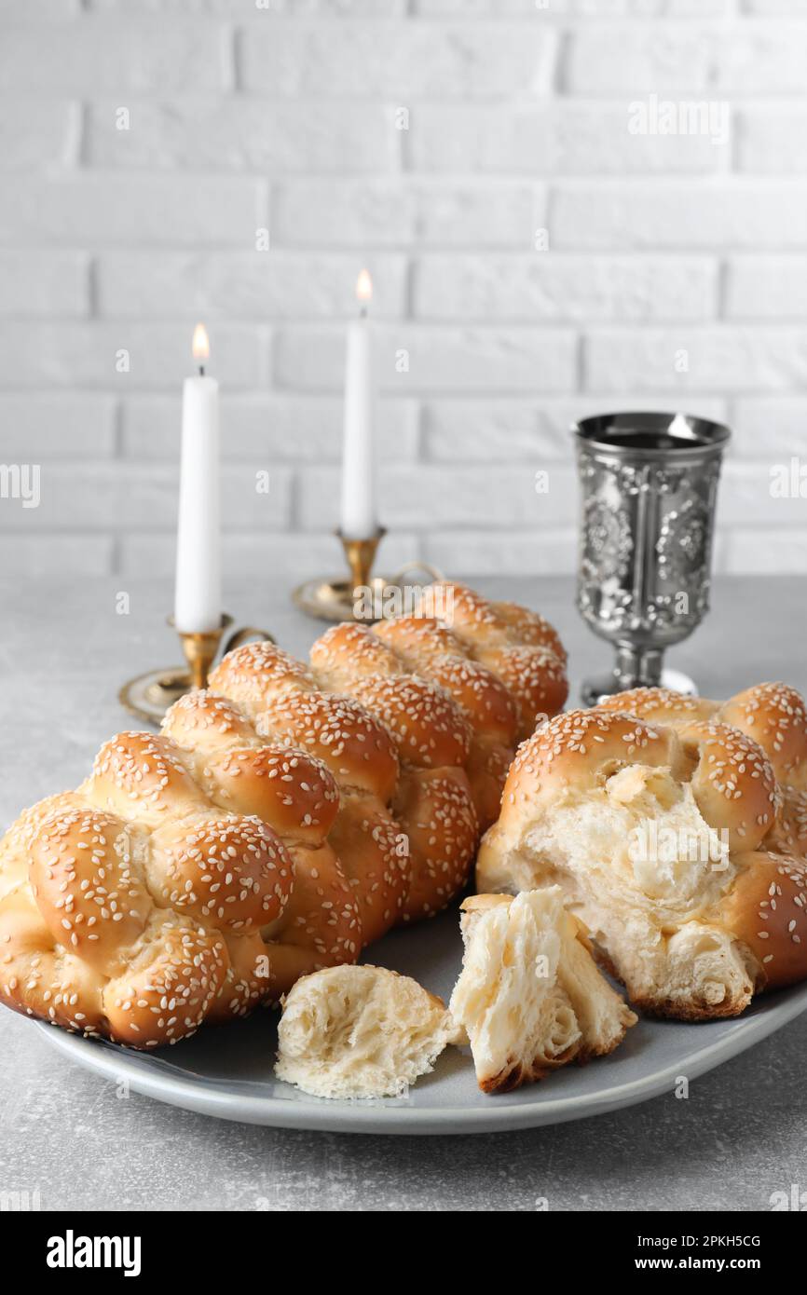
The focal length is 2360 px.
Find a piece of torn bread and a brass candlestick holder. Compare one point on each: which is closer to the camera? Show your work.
Piece of torn bread: pixel (530, 989), depth ≈ 83.2 cm
Brass candlestick holder: pixel (178, 679), depth ≈ 116.4 cm
Comparison: 83.2 < 116.4
Answer: piece of torn bread
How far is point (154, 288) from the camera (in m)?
1.567
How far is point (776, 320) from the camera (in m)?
1.609
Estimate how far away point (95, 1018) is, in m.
0.833
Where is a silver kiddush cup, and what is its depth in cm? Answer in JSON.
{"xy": [645, 535], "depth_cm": 110.4}
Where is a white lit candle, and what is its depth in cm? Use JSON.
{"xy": [199, 503], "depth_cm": 112.3}
